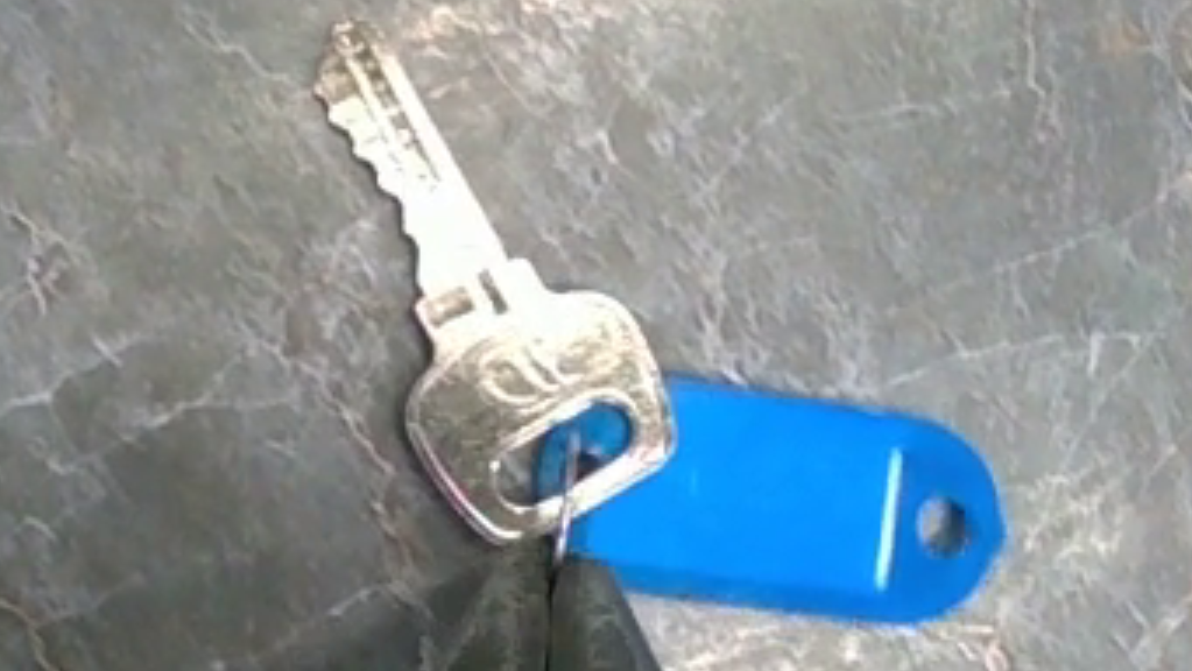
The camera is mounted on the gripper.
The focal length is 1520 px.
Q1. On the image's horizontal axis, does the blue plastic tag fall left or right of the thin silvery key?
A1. right

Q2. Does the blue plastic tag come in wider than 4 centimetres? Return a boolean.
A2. false

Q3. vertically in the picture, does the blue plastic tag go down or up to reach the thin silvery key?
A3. up

